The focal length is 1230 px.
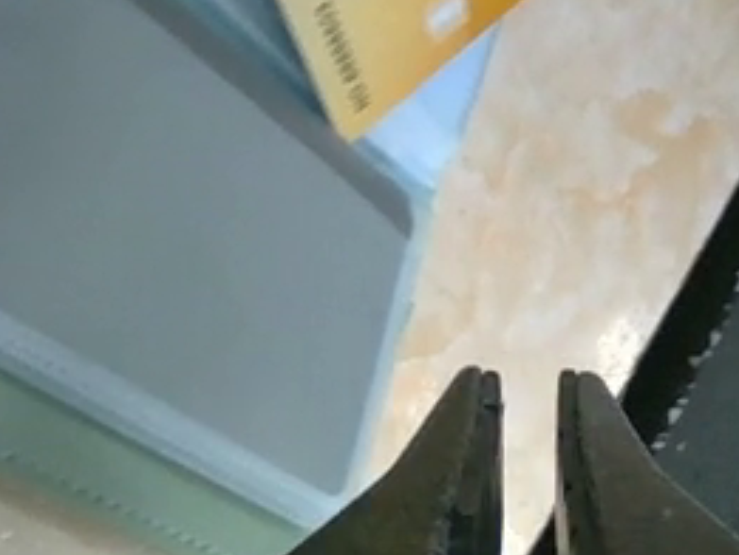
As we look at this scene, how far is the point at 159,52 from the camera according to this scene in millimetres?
182

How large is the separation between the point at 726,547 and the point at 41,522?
11.2 centimetres

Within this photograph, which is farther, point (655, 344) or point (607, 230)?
point (655, 344)

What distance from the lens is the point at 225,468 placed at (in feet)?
0.630

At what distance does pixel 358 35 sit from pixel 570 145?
3.47 inches

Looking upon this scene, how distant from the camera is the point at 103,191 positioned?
0.176 meters

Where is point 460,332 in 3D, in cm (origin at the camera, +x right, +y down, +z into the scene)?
(1.8, 1.1, 24.3)

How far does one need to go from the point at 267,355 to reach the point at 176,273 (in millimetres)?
22

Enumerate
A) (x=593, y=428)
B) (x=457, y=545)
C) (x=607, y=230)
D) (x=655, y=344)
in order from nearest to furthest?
(x=457, y=545) < (x=593, y=428) < (x=607, y=230) < (x=655, y=344)

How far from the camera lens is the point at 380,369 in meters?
0.216

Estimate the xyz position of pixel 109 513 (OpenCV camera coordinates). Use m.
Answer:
(-0.036, 0.033, 0.181)

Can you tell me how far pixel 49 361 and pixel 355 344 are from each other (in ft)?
0.186

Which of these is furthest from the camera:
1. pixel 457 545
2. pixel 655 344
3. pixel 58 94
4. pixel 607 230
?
pixel 655 344

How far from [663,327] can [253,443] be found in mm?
153

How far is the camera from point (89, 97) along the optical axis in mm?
174

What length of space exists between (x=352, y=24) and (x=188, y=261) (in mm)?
47

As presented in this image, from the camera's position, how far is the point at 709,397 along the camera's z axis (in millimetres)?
316

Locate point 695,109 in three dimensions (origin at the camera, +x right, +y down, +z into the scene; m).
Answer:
(0.088, -0.045, 0.321)

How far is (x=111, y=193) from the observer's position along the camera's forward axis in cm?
17.6

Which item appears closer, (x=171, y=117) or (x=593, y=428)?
(x=593, y=428)

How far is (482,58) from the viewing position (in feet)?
0.814

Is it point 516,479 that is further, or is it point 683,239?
point 683,239

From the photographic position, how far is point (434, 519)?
9.6 cm
